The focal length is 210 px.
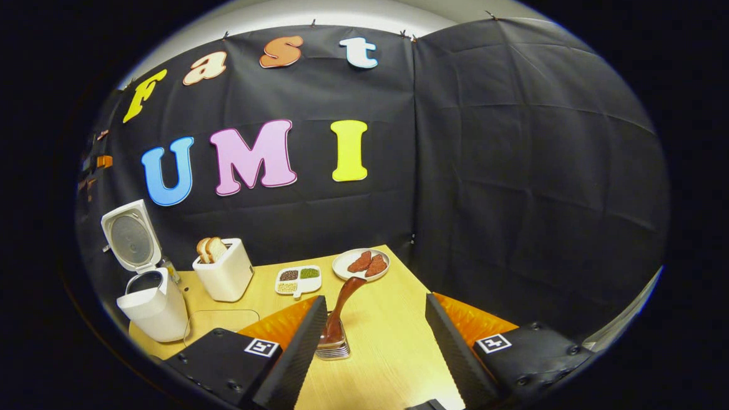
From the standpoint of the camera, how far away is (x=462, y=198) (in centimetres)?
81.9

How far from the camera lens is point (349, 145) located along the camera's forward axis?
0.867 meters

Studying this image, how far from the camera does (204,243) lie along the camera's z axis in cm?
47.6

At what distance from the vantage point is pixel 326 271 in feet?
2.199

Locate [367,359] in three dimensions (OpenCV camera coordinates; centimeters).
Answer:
(0.3, 36.2, 29.8)

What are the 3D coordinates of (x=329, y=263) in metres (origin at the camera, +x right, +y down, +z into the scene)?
(-0.133, 0.249, 0.725)

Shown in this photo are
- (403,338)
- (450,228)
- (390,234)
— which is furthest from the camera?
(390,234)

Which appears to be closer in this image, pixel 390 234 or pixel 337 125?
pixel 337 125

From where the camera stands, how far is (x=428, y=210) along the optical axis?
39.01 inches

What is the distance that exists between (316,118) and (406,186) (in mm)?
578

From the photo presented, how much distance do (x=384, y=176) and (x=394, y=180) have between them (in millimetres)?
61

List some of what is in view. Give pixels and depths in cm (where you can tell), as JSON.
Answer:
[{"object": "wooden spoon", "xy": [347, 291], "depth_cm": 36.2}, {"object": "bench", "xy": [385, 354], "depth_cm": 30.8}, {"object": "rice cooker", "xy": [145, 304]}, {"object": "toaster", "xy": [225, 273], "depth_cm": 46.6}, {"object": "chopstick holder", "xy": [333, 349], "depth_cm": 28.4}]

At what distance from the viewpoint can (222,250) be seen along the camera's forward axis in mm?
525

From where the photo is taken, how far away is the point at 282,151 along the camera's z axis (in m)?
0.770

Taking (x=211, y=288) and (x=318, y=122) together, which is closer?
(x=211, y=288)

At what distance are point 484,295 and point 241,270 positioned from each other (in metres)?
1.025

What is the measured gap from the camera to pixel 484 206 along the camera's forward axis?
2.384ft

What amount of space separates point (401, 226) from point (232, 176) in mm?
877
